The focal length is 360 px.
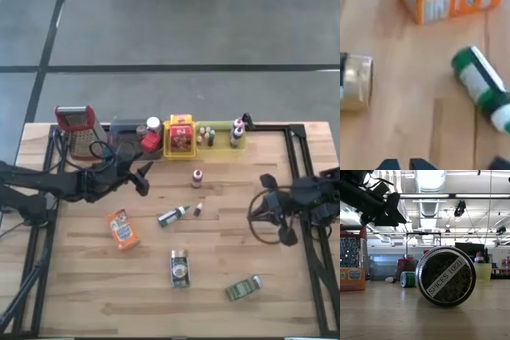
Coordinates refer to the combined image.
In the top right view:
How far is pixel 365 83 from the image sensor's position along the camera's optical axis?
347 millimetres

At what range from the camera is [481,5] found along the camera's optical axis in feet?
1.607

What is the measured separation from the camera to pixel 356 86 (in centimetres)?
34.3

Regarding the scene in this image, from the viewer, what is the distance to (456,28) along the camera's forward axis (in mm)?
475

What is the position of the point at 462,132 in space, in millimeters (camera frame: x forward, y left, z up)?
(378, -37, -49)

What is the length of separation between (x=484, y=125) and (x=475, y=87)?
4.1 centimetres

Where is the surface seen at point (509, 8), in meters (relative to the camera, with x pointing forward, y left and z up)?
(0.508, -0.109, 0.100)

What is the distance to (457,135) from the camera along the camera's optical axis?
0.375 metres

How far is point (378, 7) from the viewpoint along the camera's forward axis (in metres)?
0.488

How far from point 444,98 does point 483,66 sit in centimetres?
5.3

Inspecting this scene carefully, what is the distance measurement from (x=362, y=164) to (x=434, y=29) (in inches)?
8.16

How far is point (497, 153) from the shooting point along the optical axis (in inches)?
14.41

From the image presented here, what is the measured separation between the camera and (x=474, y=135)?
0.376 meters

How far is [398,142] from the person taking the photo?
0.362 m

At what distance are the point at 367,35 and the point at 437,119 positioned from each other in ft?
0.480

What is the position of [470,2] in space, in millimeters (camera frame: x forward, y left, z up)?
(479, -55, 103)
